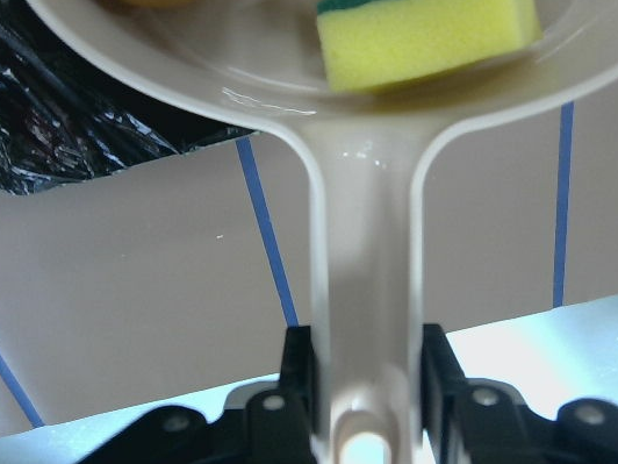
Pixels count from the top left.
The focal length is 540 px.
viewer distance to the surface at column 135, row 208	39.5 centimetres
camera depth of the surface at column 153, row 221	40.2 centimetres
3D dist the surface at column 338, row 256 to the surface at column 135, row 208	29.0 centimetres
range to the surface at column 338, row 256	13.8 centimetres
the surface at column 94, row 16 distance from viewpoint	15.8 centimetres
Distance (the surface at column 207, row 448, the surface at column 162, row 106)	19.5 centimetres
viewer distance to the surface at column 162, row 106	26.4 centimetres
